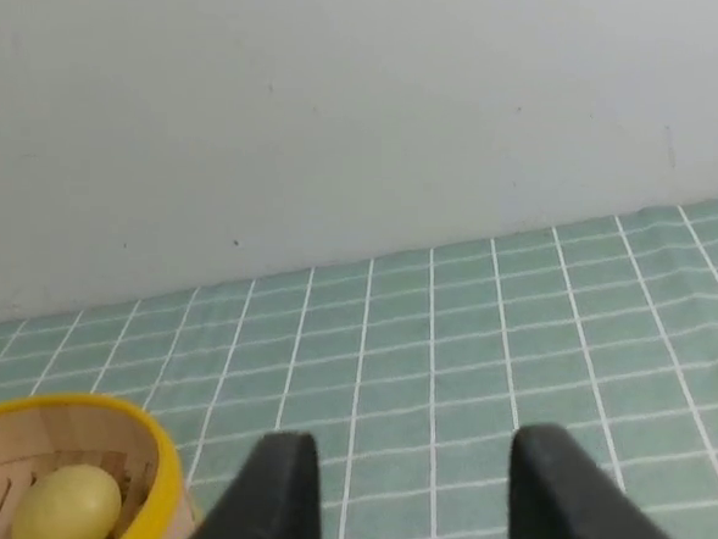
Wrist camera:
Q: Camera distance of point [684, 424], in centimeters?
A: 60.1 cm
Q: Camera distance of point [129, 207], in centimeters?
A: 88.0 cm
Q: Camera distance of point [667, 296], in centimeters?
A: 72.3 cm
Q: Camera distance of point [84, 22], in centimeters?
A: 81.0 cm
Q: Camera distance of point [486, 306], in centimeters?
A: 76.9 cm
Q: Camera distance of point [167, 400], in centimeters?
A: 75.3 cm
